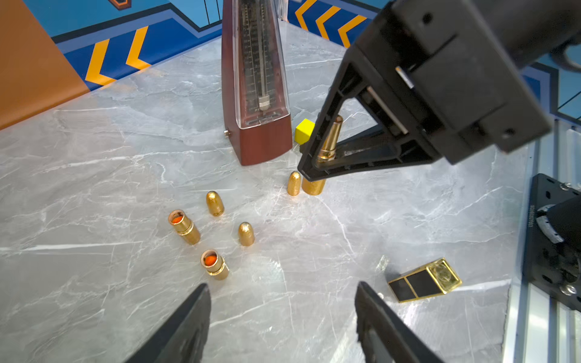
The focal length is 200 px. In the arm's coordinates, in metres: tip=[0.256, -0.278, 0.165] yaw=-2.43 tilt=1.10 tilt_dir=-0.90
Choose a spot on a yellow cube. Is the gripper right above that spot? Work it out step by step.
Yellow cube: pixel (304, 130)
Spot straight below the gripper: (274, 317)
Error right in the picture ≈ 0.041 m
Error up in the picture ≈ 0.238 m
Picture right, in the arm's axes = (cos(yaw), sin(yaw)) = (cos(-2.43), sin(-2.43)) = (-0.757, -0.653)
Picture up, in the arm's axes = (-sin(yaw), cos(yaw)) = (0.653, -0.757)
Move = error right × picture right + error up × picture up = 0.041 × (-0.757, -0.653) + 0.238 × (0.653, -0.757) = (0.124, -0.207) m
Target = tip + move = (0.256, -0.278) + (0.124, -0.207) = (0.380, -0.485) m
Distance to move = √(0.124² + (-0.207)²) = 0.241 m
Lined up (within 0.02 m)? 0.241 ≥ 0.02, so no
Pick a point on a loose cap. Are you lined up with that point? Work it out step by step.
Loose cap: pixel (293, 184)
Spot straight below the gripper: (274, 317)
Error right in the picture ≈ 0.021 m
Error up in the picture ≈ 0.144 m
Picture right, in the arm's axes = (cos(yaw), sin(yaw)) = (cos(-2.43), sin(-2.43)) = (-0.757, -0.653)
Picture up, in the arm's axes = (-sin(yaw), cos(yaw)) = (0.653, -0.757)
Move = error right × picture right + error up × picture up = 0.021 × (-0.757, -0.653) + 0.144 × (0.653, -0.757) = (0.078, -0.123) m
Target = tip + move = (0.256, -0.278) + (0.078, -0.123) = (0.334, -0.401) m
Distance to move = √(0.078² + (-0.123)²) = 0.146 m
Lined up (within 0.02 m)? 0.146 ≥ 0.02, so no
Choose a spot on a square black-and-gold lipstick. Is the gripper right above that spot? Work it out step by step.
Square black-and-gold lipstick: pixel (425, 279)
Spot straight below the gripper: (274, 317)
Error right in the picture ≈ 0.137 m
Error up in the picture ≈ 0.024 m
Picture right, in the arm's axes = (cos(yaw), sin(yaw)) = (cos(-2.43), sin(-2.43)) = (-0.757, -0.653)
Picture up, in the arm's axes = (-sin(yaw), cos(yaw)) = (0.653, -0.757)
Move = error right × picture right + error up × picture up = 0.137 × (-0.757, -0.653) + 0.024 × (0.653, -0.757) = (-0.088, -0.108) m
Target = tip + move = (0.256, -0.278) + (-0.088, -0.108) = (0.168, -0.386) m
Distance to move = √((-0.088)² + (-0.108)²) = 0.139 m
Lined up (within 0.02 m)? 0.139 ≥ 0.02, so no
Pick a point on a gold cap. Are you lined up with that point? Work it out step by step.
Gold cap: pixel (215, 204)
Spot straight below the gripper: (274, 317)
Error right in the picture ≈ -0.078 m
Error up in the picture ≈ 0.111 m
Picture right, in the arm's axes = (cos(yaw), sin(yaw)) = (cos(-2.43), sin(-2.43)) = (-0.757, -0.653)
Picture up, in the arm's axes = (-sin(yaw), cos(yaw)) = (0.653, -0.757)
Move = error right × picture right + error up × picture up = -0.078 × (-0.757, -0.653) + 0.111 × (0.653, -0.757) = (0.132, -0.033) m
Target = tip + move = (0.256, -0.278) + (0.132, -0.033) = (0.388, -0.311) m
Distance to move = √(0.132² + (-0.033)²) = 0.136 m
Lined up (within 0.02 m)? 0.136 ≥ 0.02, so no
